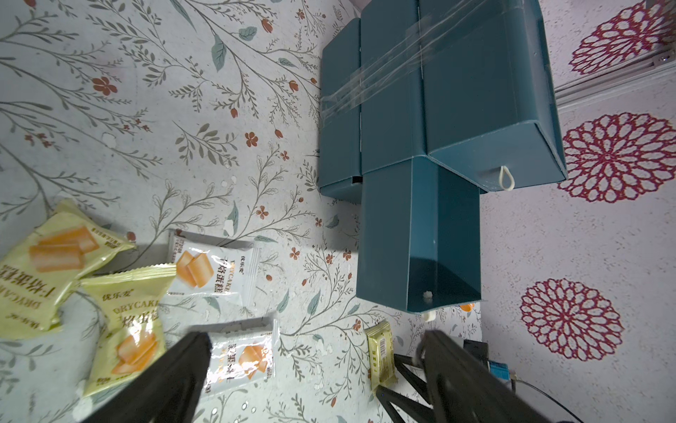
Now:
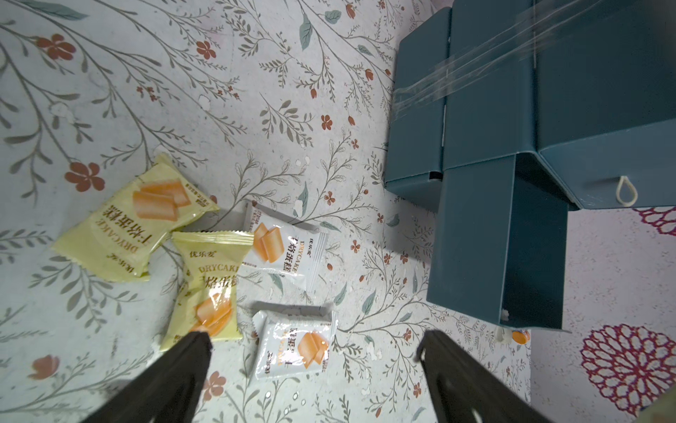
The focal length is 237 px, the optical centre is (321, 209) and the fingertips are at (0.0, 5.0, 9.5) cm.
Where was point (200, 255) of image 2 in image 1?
[115, 297]
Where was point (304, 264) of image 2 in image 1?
[237, 282]
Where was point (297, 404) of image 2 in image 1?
[247, 413]
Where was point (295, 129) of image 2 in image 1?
[217, 151]
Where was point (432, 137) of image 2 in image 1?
[352, 143]
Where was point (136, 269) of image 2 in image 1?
[41, 324]
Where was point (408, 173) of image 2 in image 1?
[336, 179]
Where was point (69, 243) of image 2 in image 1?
out of view
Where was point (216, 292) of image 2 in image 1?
[136, 329]
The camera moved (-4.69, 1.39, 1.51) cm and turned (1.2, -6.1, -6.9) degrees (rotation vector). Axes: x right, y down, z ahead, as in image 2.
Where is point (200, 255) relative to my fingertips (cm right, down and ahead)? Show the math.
Match in image 1: (115, 297)
Lens distortion: small
Without the rotation = (115, 297) rotated by (-1.2, 6.1, 6.9) degrees = (146, 273)
Disparity in x = 146 - 200 = -54 px
Pixels from centre = 146 - 321 = -175 px
Depth = (focal length * move right - pixels from centre * move ahead) / disparity = (237 * (-4.69) - (-175) * 1.51) / (-54) = (-1111.53 - (-264.25)) / (-54) = -847.28 / (-54) = 15.7 cm
Right of the camera = (x - centre x) * depth / focal length = (200 - 321) * 15.7 / 237 = -8.0 cm
Down from the camera = (y - centre y) * depth / focal length = (255 - 209) * 15.7 / 237 = 3.0 cm
Offset = (right, down, depth) - fingertips = (-8.0, 3.0, 15.7) - (0.0, 5.0, 9.5) = (-8.0, -2.0, 6.2) cm
Between the fingers? no
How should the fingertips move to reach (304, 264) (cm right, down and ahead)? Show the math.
Match in image 1: (237, 282)
Lens distortion: small
Without the rotation = (237, 282) rotated by (-1.2, 6.1, 6.9) degrees = (256, 276)
Disparity in x = 256 - 304 = -48 px
Pixels from centre = 256 - 321 = -65 px
Depth = (focal length * move right - pixels from centre * move ahead) / disparity = (237 * (-4.69) - (-65) * 1.51) / (-48) = (-1111.53 - (-98.15)) / (-48) = -1013.38 / (-48) = 21.1 cm
Right of the camera ≈ -1.5 cm
Down from the camera ≈ 4.6 cm
Offset = (right, down, depth) - fingertips = (-1.5, 4.6, 21.1) - (0.0, 5.0, 9.5) = (-1.5, -0.4, 11.6) cm
Between the fingers? no
